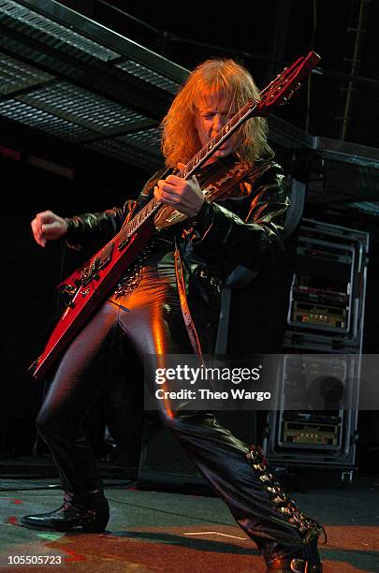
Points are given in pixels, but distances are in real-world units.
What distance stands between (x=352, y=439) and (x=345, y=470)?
0.34m

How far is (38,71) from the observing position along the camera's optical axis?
4.76m

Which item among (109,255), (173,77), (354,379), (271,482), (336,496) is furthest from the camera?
(354,379)

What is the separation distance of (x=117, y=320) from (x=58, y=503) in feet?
5.02

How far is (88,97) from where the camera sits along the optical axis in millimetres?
5055

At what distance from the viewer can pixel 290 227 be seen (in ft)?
19.3

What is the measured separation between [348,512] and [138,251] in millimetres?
2637

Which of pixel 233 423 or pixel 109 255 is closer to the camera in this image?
pixel 109 255

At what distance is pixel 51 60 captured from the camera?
178 inches

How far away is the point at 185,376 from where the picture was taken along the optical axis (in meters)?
2.35

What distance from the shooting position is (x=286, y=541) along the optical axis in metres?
2.12

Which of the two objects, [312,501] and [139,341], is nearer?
[139,341]

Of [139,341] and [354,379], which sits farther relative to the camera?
[354,379]

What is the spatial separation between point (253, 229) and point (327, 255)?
4.56 m

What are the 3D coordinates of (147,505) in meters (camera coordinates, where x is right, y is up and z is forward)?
(-0.22, -1.15, 3.82)

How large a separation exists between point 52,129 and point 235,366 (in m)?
2.38

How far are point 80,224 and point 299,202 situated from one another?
333cm

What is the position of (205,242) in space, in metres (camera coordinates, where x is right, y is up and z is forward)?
(0.05, 0.13, 2.19)

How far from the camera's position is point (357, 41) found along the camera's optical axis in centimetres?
689

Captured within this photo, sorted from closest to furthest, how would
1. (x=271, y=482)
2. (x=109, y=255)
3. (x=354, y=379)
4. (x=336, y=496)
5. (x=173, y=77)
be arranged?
(x=271, y=482) < (x=109, y=255) < (x=173, y=77) < (x=336, y=496) < (x=354, y=379)

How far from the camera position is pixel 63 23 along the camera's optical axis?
4.00 metres

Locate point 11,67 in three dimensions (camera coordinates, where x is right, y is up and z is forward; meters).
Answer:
(-1.16, 1.43, 4.75)

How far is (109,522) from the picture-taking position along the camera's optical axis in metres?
3.05
